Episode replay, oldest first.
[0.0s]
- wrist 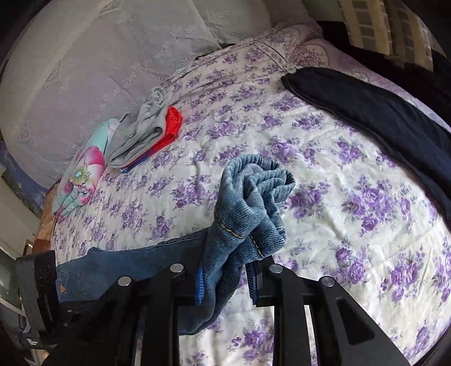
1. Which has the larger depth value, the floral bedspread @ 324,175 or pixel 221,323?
the floral bedspread @ 324,175
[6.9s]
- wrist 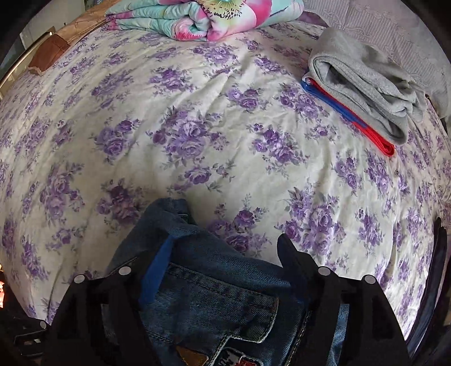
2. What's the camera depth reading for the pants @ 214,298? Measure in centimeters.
~9.8 cm
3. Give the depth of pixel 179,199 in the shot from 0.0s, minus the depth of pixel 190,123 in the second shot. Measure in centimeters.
11.6 cm
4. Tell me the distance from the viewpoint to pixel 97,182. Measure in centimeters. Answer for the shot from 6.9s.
~13.7 cm
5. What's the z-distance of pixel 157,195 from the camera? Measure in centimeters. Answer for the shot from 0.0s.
~31.6 cm
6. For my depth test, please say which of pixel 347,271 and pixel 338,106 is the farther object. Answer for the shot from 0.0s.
pixel 338,106
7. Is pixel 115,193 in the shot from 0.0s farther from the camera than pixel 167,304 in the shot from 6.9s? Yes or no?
yes
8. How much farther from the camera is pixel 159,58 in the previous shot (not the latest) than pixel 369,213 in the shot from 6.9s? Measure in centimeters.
33.1 cm
